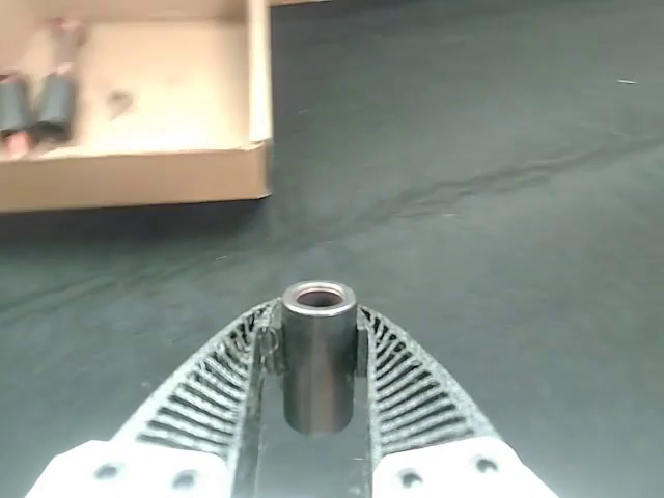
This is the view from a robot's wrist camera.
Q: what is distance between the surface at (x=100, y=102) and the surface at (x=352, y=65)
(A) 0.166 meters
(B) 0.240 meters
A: (A)
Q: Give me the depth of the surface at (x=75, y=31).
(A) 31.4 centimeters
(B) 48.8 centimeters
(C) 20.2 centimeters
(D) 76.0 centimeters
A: (A)
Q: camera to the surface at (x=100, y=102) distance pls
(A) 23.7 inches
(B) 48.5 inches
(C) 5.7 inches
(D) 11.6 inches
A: (D)
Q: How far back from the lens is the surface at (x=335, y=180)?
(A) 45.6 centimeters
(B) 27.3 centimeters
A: (B)
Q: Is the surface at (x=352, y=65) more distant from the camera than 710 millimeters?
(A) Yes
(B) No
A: (B)
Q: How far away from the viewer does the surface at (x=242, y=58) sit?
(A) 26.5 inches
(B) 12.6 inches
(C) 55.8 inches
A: (B)
